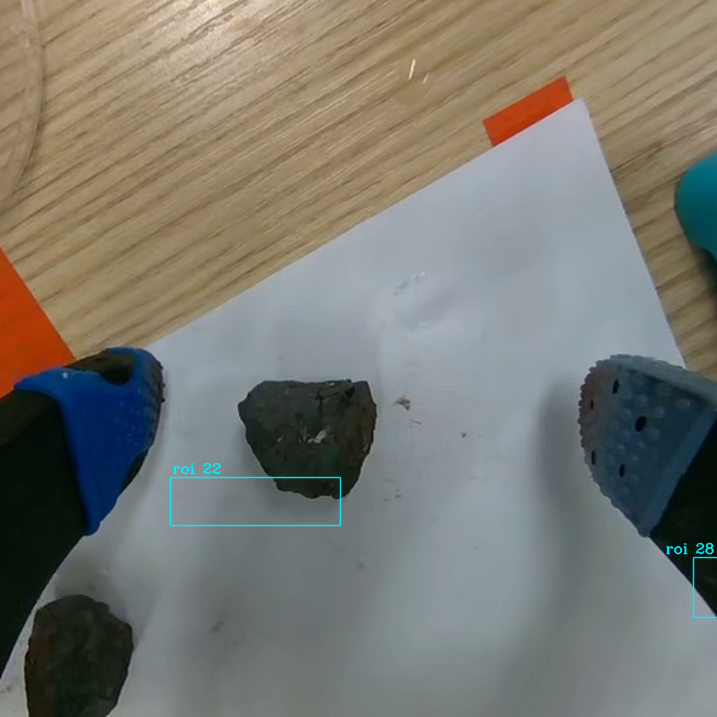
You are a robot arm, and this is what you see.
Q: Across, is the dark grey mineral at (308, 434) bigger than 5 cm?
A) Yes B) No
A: B) No
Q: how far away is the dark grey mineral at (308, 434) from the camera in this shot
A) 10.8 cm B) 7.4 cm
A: A) 10.8 cm
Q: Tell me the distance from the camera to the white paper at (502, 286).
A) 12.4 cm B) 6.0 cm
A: A) 12.4 cm
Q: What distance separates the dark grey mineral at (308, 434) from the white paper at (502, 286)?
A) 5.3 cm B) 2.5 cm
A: A) 5.3 cm
